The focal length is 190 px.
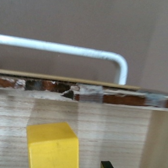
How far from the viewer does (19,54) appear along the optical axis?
0.956ft

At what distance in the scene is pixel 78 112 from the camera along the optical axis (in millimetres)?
221

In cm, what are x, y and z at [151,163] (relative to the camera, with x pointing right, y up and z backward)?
(8.6, -10.2, -24.4)

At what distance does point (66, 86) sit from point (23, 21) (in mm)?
177

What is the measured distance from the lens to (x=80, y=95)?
15.1 centimetres

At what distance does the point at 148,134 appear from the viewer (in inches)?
9.97

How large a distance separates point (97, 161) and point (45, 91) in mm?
133

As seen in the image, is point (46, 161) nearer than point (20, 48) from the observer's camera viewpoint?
Yes

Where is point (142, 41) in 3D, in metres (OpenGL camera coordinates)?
(0.102, 0.074, -0.354)

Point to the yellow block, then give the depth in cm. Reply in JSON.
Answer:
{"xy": [51, 153], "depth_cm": 14.4}

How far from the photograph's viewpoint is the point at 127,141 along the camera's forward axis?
0.248m

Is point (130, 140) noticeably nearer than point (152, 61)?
Yes

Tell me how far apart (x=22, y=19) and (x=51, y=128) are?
0.182 meters

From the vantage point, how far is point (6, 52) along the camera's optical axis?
0.934 feet

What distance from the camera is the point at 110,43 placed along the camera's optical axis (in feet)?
1.103

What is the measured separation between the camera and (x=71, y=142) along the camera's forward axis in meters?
0.148

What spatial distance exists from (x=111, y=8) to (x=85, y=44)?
7.2 cm

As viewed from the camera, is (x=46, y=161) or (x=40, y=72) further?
(x=40, y=72)
